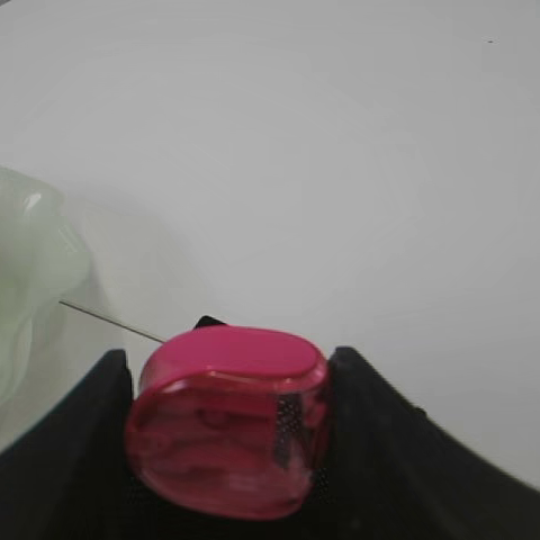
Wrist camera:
Measured across, the pink pencil sharpener at pixel column 228, row 426 comes to 0.037 m.
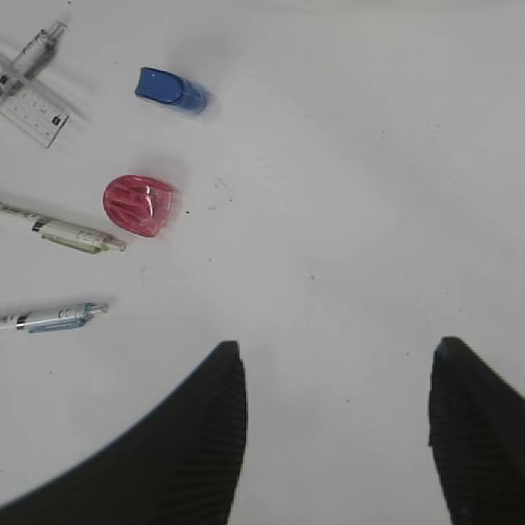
Measured across, the pink sharpener at pixel column 141, row 205 comes to 0.044 m.
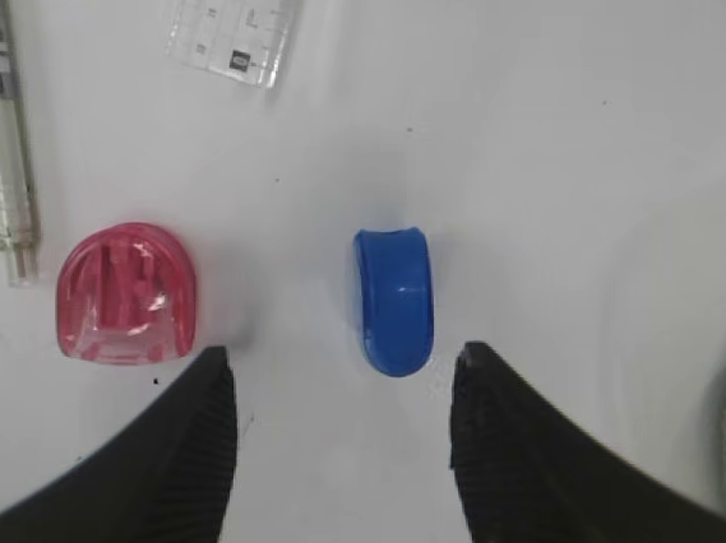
Measured across, the blue pencil sharpener at pixel column 394, row 300 comes to 0.020 m.
